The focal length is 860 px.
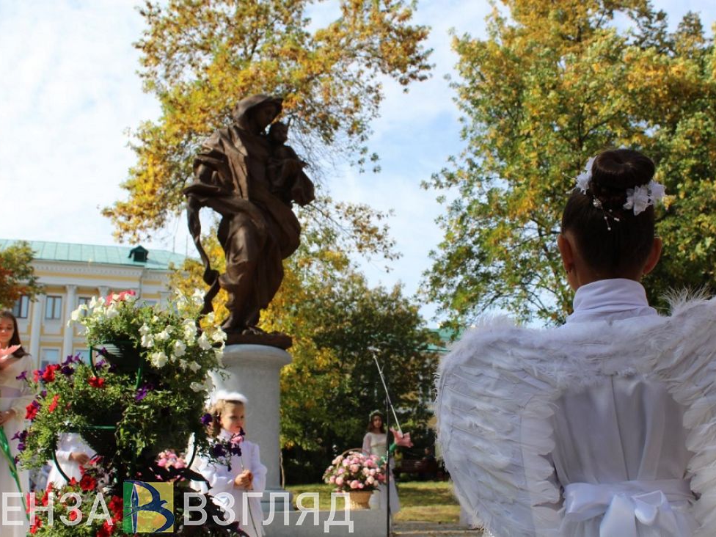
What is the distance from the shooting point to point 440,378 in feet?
6.47

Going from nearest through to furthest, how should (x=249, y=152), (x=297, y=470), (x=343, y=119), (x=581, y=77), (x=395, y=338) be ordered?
(x=249, y=152)
(x=581, y=77)
(x=343, y=119)
(x=297, y=470)
(x=395, y=338)

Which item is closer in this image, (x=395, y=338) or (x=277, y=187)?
(x=277, y=187)

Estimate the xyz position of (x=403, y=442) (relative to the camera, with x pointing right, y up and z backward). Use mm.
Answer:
(599, -2313, -11407)

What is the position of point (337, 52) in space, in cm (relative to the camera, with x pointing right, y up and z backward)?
(-42, 455, -1810)

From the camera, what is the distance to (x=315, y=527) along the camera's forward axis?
8.43 m

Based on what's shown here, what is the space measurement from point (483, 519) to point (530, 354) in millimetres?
372

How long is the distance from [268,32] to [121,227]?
512 cm

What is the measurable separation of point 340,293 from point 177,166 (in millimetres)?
17689

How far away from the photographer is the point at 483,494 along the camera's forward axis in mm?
1864

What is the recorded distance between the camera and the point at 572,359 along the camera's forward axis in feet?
6.13

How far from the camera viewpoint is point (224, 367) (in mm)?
5039

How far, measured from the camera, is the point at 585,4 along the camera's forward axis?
19.8 metres

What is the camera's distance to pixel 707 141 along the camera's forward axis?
14727mm

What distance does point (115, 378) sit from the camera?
4495mm

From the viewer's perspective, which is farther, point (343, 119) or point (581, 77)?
point (343, 119)

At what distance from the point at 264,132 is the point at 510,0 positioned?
44.2 ft

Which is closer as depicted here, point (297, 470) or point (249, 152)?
point (249, 152)

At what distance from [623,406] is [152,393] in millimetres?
3033

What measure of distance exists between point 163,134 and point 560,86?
7905 mm

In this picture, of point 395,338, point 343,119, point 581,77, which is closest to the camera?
point 581,77

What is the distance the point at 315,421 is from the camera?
29.6 m

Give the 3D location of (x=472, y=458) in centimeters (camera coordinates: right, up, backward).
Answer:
(25, -41, -187)
